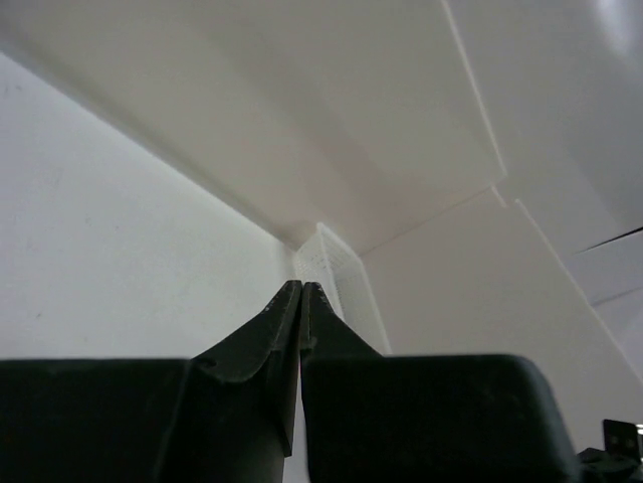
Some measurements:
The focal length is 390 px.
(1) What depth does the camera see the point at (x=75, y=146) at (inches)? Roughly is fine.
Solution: ~22 in
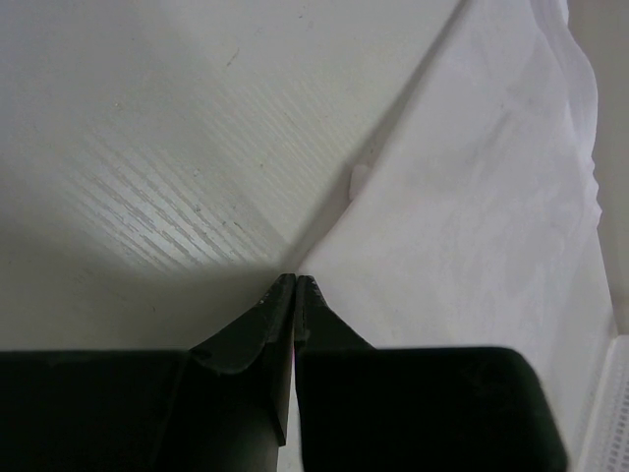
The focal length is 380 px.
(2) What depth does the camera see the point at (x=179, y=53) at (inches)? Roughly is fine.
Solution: ~5 in
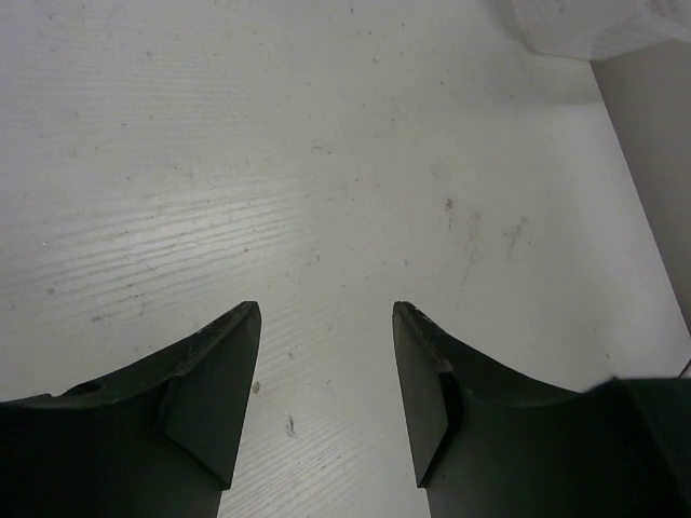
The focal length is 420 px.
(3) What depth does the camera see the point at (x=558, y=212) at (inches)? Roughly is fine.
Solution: ~16 in
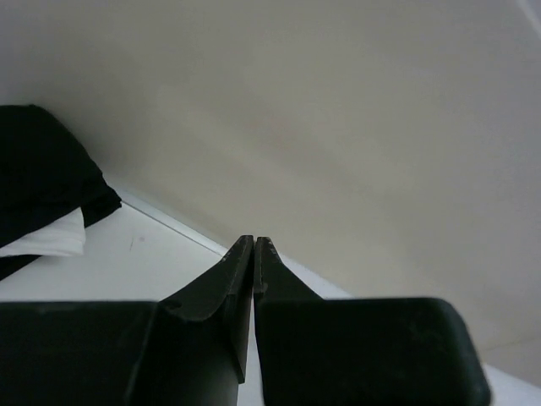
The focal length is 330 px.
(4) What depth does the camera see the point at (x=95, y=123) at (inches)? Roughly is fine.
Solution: ~20 in
